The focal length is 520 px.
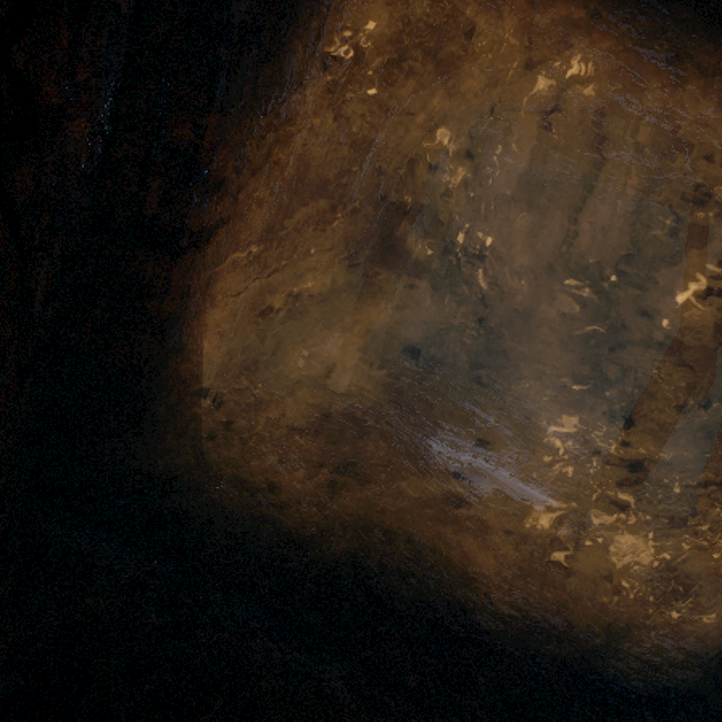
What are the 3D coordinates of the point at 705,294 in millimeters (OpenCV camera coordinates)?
(4312, -838, 6342)

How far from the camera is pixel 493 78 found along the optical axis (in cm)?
605

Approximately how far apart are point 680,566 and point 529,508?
6.35 feet

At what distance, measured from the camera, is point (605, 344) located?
11282mm

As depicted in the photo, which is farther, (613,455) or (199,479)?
(613,455)

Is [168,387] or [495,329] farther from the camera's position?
[495,329]

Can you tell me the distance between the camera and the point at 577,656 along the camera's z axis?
371 centimetres

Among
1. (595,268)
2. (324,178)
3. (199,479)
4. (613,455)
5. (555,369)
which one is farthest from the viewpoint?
(555,369)

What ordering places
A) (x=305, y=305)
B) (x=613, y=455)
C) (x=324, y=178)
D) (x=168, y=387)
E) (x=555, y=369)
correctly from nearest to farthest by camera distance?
(x=168, y=387) → (x=324, y=178) → (x=613, y=455) → (x=305, y=305) → (x=555, y=369)

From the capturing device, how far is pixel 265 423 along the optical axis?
5585 millimetres

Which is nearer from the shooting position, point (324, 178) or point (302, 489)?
point (302, 489)

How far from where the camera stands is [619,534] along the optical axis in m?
6.40

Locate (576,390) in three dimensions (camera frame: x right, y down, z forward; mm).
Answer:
(4961, 692, 11745)

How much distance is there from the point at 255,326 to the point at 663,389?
5230 mm

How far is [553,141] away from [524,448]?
15.4 ft

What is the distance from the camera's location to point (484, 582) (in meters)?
4.31

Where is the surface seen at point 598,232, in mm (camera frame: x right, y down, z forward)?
(4965, -2678, 10663)

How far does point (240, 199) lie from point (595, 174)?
270 inches

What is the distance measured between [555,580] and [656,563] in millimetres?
2249

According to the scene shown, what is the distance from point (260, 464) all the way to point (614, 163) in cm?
670

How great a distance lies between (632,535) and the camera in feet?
21.1

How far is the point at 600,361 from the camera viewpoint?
11481 millimetres

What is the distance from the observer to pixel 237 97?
3577 millimetres
